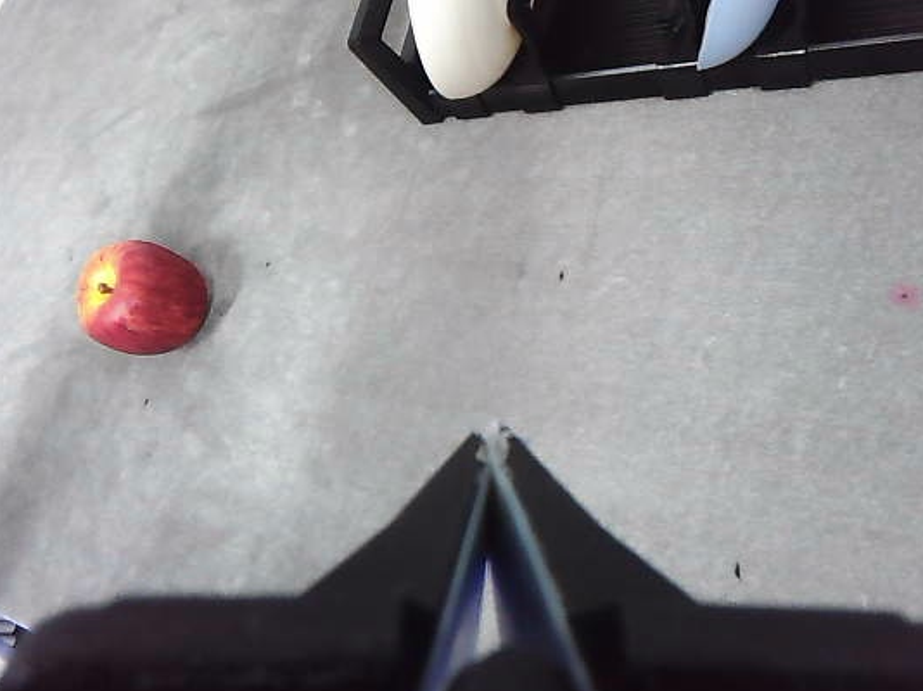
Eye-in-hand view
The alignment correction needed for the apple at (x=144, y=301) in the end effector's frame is 217 mm to the left and 101 mm down.
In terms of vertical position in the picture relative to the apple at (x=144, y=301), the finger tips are further down.
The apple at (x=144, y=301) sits 407 mm from the gripper's fingertips.
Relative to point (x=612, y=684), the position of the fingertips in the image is higher.
